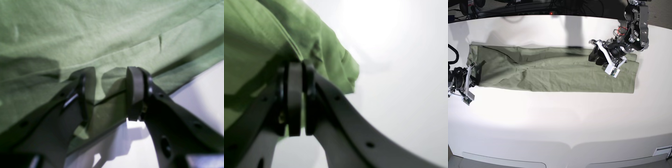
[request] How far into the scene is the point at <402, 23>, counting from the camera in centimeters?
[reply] 23.5
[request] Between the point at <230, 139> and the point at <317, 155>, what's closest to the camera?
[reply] point at <230, 139>
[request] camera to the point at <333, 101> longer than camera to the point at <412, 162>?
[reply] yes
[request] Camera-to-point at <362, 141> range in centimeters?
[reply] 6.3
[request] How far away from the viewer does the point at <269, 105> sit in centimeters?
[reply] 7.4
